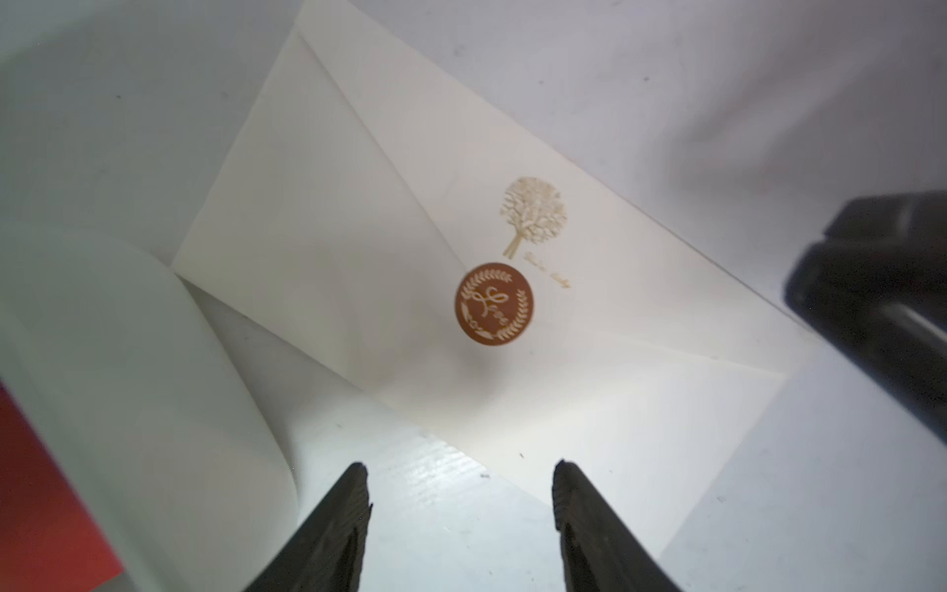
**A vertical partition drawn in the image halfway between the brown seal and the white envelope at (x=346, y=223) splits the picture in two. Which part holds the brown seal: right or left?
(a) right (b) left**
(a)

**If a sideways scanning beam hits the white envelope after the brown seal, is it travelling toward the right or left?
(a) left (b) right**
(a)

